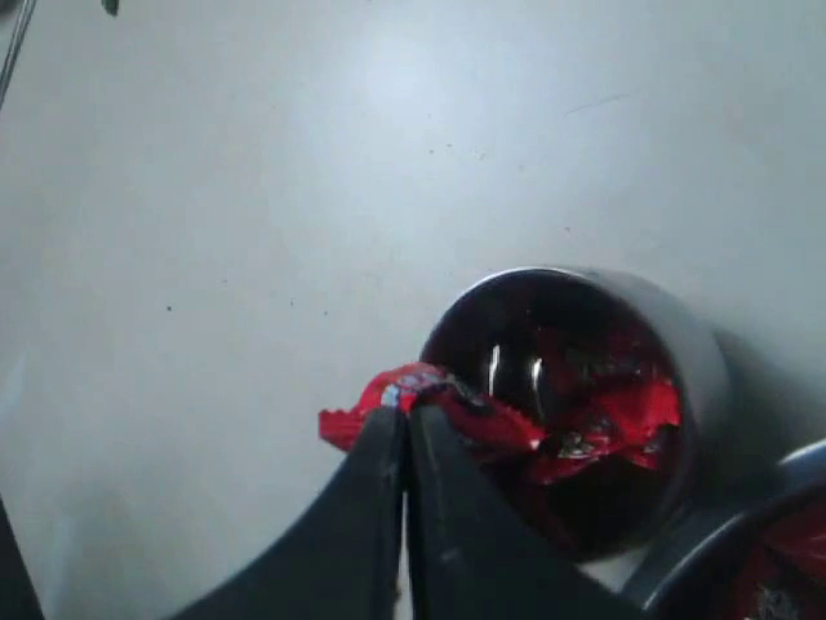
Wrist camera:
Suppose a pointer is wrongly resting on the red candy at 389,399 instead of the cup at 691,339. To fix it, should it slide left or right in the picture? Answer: right
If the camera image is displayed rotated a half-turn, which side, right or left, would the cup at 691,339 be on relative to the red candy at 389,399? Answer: left
